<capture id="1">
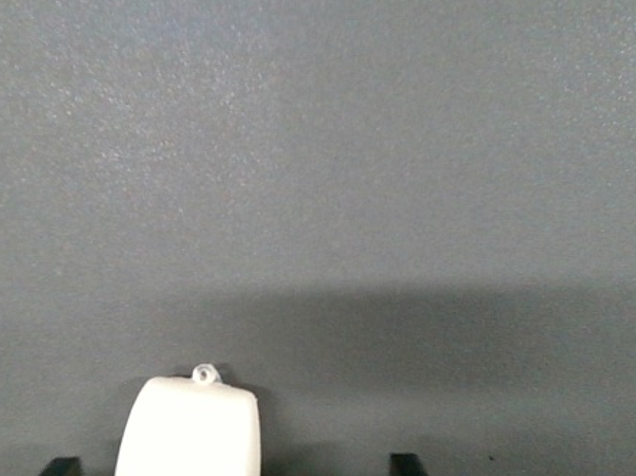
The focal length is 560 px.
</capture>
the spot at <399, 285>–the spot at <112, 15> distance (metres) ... 0.11
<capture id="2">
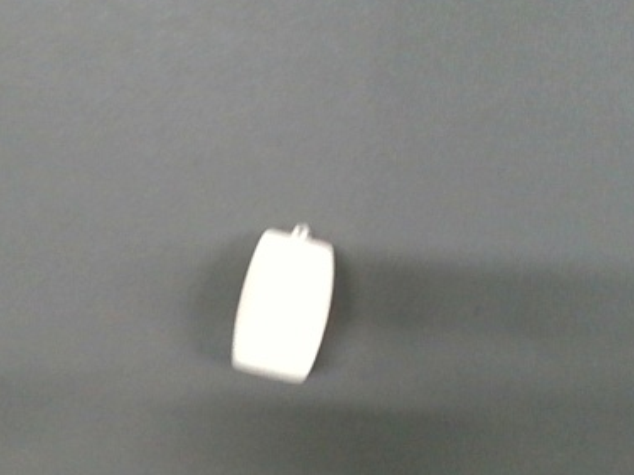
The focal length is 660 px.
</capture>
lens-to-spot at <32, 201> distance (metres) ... 0.28
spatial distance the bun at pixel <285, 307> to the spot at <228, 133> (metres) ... 0.08
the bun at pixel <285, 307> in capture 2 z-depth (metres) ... 0.27
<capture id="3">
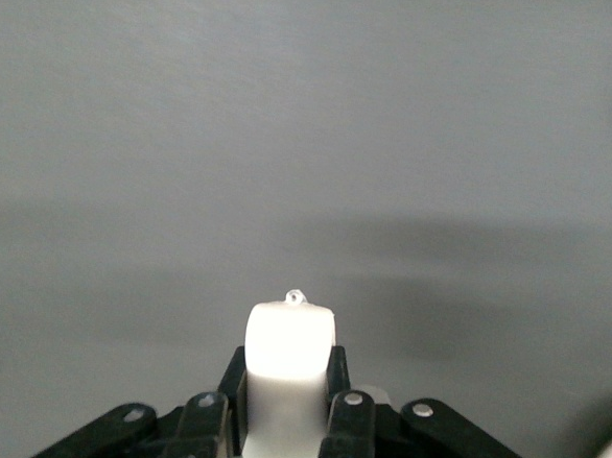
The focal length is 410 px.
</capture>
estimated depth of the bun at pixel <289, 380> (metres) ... 0.13
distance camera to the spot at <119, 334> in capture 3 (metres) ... 0.33
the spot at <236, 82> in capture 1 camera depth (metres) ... 0.16
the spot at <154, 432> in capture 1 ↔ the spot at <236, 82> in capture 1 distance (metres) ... 0.10
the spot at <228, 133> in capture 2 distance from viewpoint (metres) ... 0.28
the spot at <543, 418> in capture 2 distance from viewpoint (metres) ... 0.32
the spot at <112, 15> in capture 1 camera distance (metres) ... 0.16
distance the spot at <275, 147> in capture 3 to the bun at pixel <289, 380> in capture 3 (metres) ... 0.19
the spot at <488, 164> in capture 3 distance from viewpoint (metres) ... 0.28
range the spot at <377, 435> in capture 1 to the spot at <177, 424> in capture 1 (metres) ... 0.06
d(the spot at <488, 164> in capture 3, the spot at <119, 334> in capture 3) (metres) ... 0.31
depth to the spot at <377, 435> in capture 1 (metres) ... 0.16
